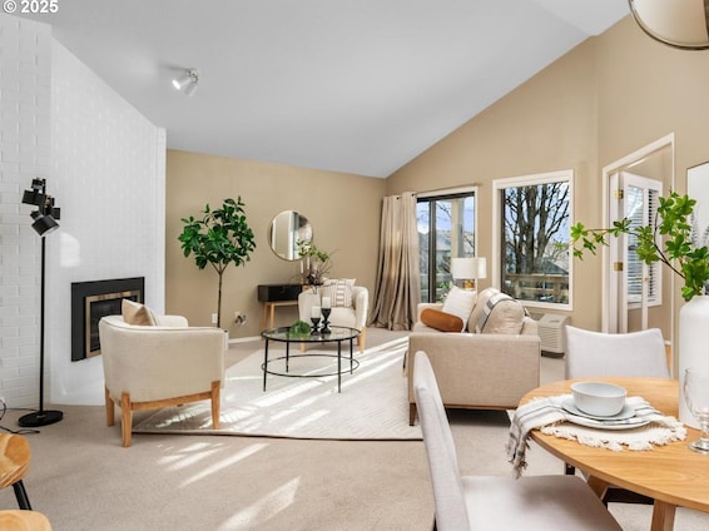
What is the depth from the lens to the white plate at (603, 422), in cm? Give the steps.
Edge pixels: (565, 421), (647, 425)
Actual span across the line of sight ≈ 20.8 cm
Span in pixels = √((647 − 565)² + (425 − 421)²) = 82 px
Focal length ≈ 450 px
Depth = focal length × actual span / span in pixels = 450 × 20.8 / 82 = 114.1 cm
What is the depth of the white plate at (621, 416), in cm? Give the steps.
Edge pixels: (561, 408), (635, 413)
Actual span across the line of sight ≈ 19.7 cm
Span in pixels = √((635 − 561)² + (413 − 408)²) = 74 px
Depth = focal length × actual span / span in pixels = 450 × 19.7 / 74 = 119.8 cm
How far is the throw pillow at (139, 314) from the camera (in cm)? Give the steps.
Edge pixels: (121, 314), (154, 314)
Actual span across the line of sight ≈ 21.7 cm
Span in pixels = 154 − 121 = 33 px
Depth = focal length × actual span / span in pixels = 450 × 21.7 / 33 = 295.9 cm
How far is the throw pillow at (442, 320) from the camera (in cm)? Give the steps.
Edge pixels: (420, 314), (463, 328)
Actual span across the line of sight ≈ 33.7 cm
Span in pixels = √((463 − 420)² + (328 − 314)²) = 45 px
Depth = focal length × actual span / span in pixels = 450 × 33.7 / 45 = 337.0 cm
